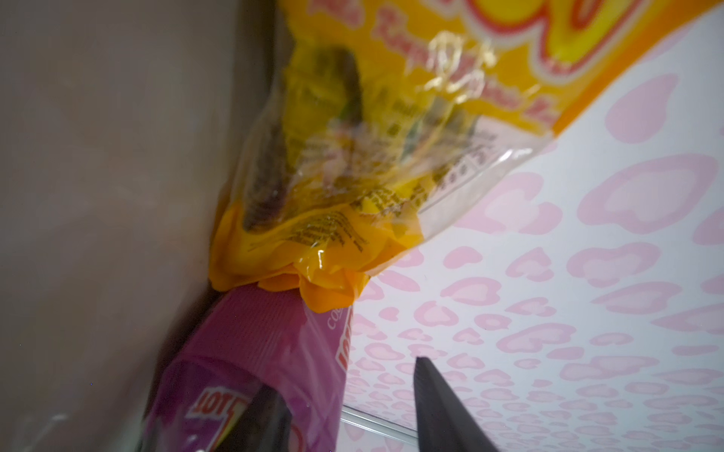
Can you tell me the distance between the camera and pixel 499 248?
237 millimetres

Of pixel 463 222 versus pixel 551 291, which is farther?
pixel 551 291

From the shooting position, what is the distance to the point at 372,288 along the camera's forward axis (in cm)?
31.7

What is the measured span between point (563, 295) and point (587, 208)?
120mm

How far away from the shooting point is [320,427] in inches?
3.24

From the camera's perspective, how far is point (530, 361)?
38.5 cm

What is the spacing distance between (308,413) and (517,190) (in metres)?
0.198

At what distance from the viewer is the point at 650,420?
46.4 cm

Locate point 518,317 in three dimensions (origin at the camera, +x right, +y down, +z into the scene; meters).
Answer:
(0.204, 0.105, 0.311)

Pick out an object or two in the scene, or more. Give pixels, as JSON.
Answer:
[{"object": "yellow-orange packet", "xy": [391, 98]}, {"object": "purple grape packet", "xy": [274, 339]}]

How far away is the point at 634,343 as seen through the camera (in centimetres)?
30.9

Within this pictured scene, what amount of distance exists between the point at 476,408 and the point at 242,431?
0.691m

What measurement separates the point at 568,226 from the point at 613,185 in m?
0.040

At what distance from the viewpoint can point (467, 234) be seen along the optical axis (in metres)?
0.232

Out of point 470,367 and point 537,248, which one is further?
point 470,367

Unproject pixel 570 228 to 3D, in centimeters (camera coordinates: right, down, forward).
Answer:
(18.1, 0.2, 20.9)

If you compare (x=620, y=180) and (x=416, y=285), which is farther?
(x=416, y=285)

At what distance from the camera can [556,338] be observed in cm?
33.2
